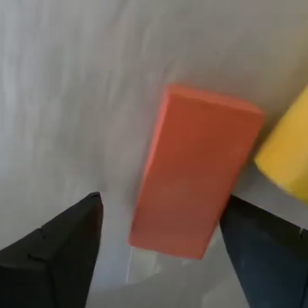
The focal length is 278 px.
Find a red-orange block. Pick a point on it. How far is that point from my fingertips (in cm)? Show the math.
Where the fingertips would meet: at (162, 205), depth ≈ 11.0 cm
Red-orange block: at (194, 181), depth ≈ 8.8 cm
Forward = object depth - fingertip depth = 8.8 - 11.0 = -2.2 cm
Right of the fingertips ≈ 0.8 cm
Down from the fingertips ≈ -1.1 cm
Distance = sqrt(forward^2 + right^2 + down^2) = sqrt((-2.2)^2 + 0.8^2 + (-1.1)^2) = 2.6 cm
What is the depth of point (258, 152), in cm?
8.5
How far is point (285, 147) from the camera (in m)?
0.07
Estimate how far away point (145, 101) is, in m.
0.10
